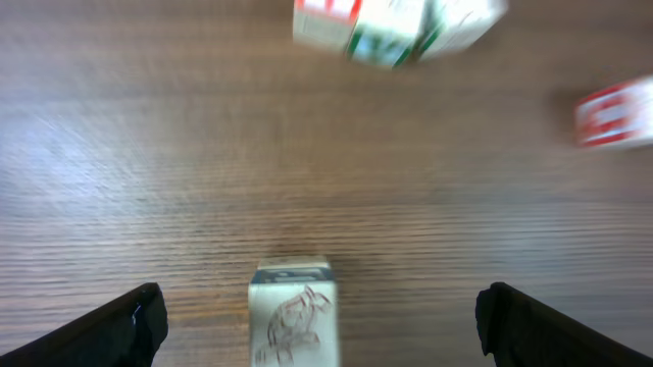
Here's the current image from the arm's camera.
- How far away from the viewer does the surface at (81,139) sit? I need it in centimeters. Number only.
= 16
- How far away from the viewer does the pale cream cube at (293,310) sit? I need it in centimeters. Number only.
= 11
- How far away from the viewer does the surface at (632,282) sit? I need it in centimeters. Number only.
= 18
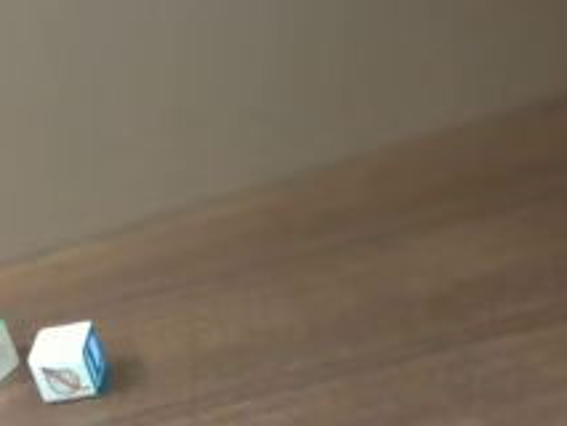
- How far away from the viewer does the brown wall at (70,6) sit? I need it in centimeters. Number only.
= 56
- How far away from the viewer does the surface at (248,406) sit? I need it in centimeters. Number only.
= 41
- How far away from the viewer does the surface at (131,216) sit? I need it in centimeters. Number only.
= 63
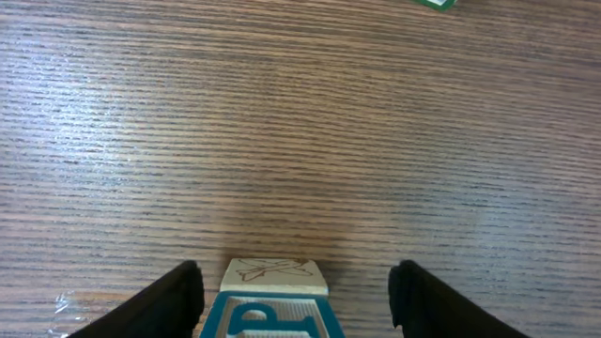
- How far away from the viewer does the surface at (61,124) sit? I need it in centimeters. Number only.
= 11
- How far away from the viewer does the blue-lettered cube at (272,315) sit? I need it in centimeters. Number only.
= 8
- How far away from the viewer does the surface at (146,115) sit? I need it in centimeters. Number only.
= 11
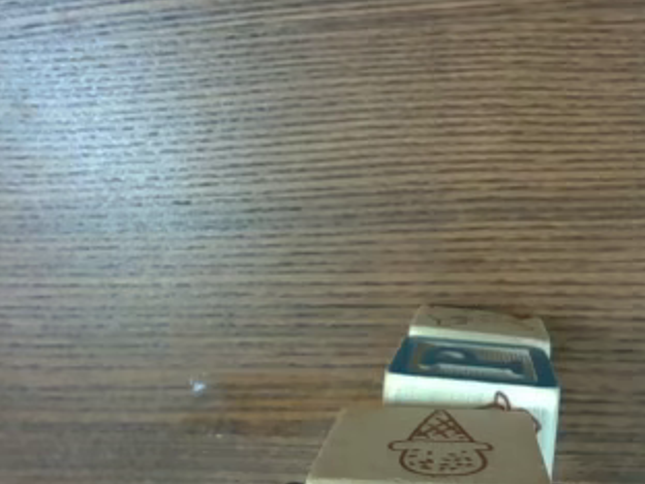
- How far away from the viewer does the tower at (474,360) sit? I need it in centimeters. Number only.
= 12
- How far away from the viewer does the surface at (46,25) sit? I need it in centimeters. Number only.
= 19
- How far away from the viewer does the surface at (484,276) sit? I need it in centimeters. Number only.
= 16
